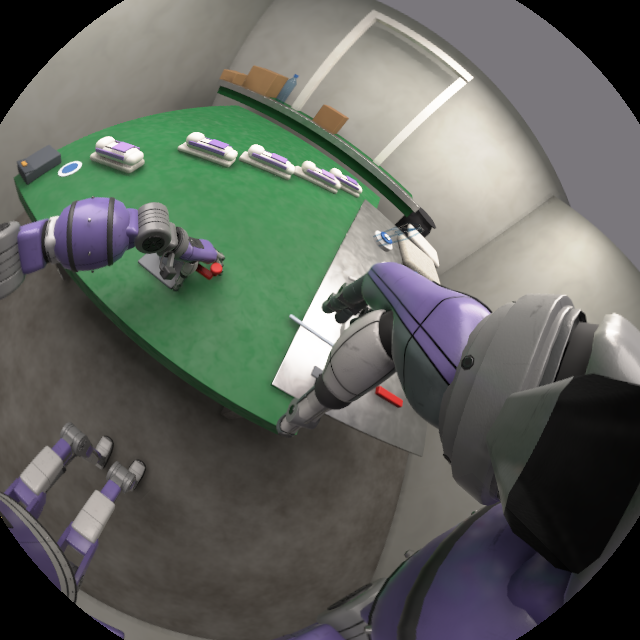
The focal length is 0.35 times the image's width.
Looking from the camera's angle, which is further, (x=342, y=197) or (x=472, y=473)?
(x=342, y=197)

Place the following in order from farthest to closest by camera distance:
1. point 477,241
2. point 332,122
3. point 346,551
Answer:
point 477,241, point 332,122, point 346,551

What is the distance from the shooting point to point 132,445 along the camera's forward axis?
0.716m

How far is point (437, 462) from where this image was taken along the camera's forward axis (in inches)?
53.02

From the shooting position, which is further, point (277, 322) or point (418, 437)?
point (418, 437)

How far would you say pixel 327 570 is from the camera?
0.828 metres

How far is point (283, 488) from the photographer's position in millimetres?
1036

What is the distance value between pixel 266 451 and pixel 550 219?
3.334m

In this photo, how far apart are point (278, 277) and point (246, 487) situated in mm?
1098

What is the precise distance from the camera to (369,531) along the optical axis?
111.7 cm

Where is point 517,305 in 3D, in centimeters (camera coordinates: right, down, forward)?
(4.9, -0.4, 4.1)

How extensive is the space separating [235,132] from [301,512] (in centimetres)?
228.9

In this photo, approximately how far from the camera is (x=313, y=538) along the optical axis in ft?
3.073

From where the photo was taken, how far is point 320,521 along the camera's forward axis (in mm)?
1021

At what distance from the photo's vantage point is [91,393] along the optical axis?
0.681m

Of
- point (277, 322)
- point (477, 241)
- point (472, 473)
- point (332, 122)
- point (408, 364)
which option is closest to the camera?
point (472, 473)

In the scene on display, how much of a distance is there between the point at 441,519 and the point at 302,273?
179.0 cm

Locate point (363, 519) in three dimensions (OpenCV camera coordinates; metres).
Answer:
(0.311, 1.428, 1.152)

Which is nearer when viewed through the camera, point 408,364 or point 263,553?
point 408,364

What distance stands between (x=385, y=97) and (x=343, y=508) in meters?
3.592

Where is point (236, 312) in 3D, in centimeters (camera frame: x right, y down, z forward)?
(-20.8, -1.9, 53.6)

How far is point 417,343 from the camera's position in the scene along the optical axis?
0.066 metres

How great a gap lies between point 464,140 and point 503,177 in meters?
0.610
